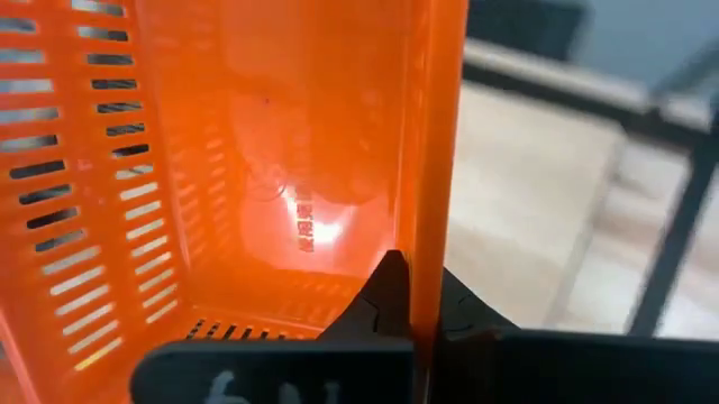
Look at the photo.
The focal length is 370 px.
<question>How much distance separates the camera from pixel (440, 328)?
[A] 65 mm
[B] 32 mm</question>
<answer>[A]</answer>
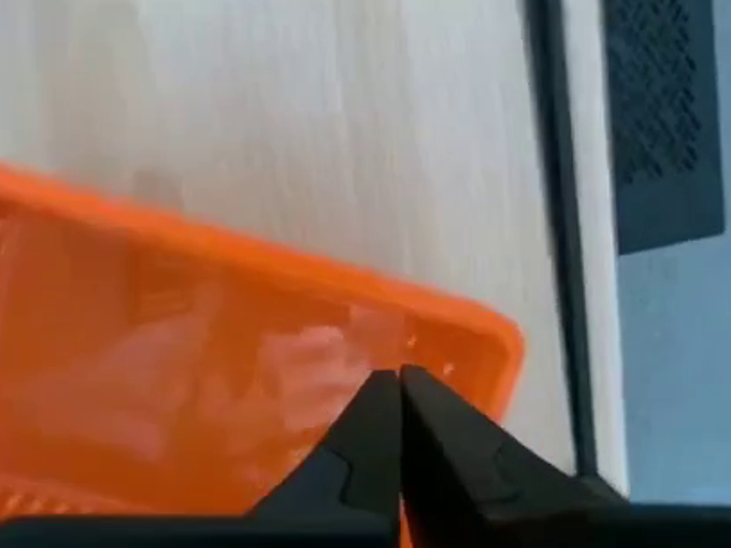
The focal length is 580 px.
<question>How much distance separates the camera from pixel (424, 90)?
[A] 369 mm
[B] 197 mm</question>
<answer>[B]</answer>
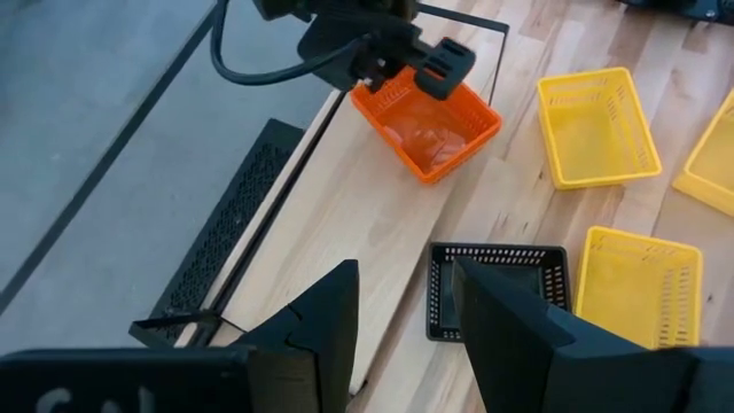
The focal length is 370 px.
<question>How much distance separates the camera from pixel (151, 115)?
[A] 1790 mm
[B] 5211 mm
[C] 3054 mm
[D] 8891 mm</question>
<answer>[A]</answer>
